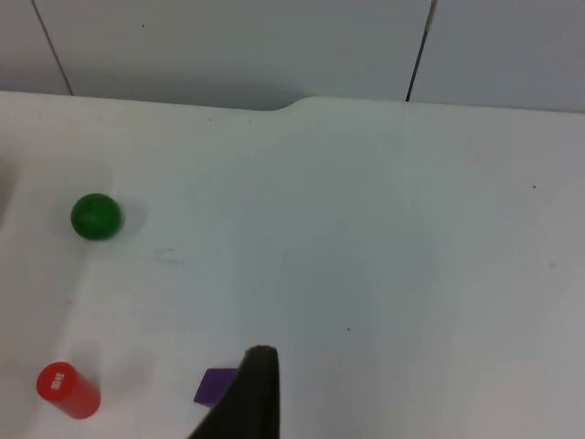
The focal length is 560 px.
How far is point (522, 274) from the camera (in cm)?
53.2
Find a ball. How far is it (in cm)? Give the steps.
Location: (95, 217)
Opposite edges: (96, 193), (96, 240)
Size in the image = 240 - 193 = 47 px
Actual size ≈ 4.4 cm
Distance = focal length × actual size / size in the image = 560 × 4.4 / 47 = 52.4 cm
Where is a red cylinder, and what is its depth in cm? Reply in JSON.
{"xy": [67, 390], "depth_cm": 40.5}
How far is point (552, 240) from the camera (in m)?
0.554
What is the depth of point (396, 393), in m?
0.467
